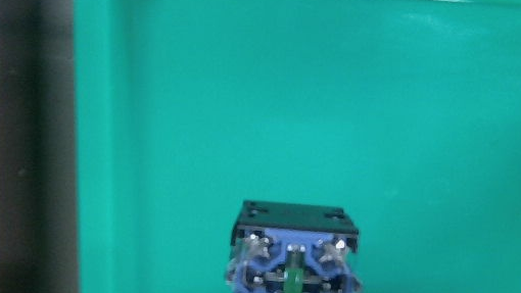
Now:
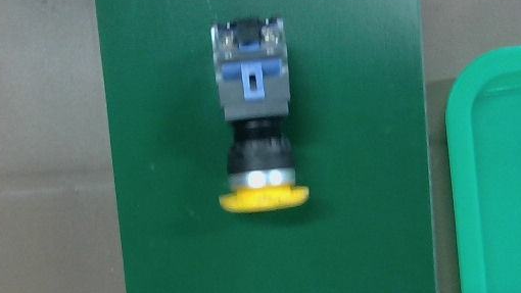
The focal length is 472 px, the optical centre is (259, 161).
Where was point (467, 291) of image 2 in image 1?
[99, 232]
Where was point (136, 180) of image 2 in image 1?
out of view
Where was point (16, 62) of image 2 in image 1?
out of view
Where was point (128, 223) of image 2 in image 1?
out of view
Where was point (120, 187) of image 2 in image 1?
out of view
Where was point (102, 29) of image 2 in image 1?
out of view
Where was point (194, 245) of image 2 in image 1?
out of view
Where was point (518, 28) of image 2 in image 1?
out of view
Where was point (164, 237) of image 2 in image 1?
out of view
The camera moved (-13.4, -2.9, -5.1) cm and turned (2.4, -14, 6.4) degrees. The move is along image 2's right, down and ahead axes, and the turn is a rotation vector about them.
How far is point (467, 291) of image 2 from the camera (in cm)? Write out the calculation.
Same point in image 1: (99, 232)
Lens distortion: small
Corrected for the turn = (99, 232) rotated by (-2.4, 14, -6.4) degrees = (229, 259)
Disparity in x = 229 - 467 = -238 px
Pixels from centre = 229 - 259 = -30 px
Depth = (focal length * move right - pixels from centre * move ahead) / disparity = (472 * (-13.4) - (-30) * (-5.1)) / (-238) = (-6324.8 - 153) / (-238) = -6477.8 / (-238) = 27.2 cm
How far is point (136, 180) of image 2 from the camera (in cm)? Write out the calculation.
Same point in image 1: out of view, so can't triangulate
Depth ≈ 21.9 cm
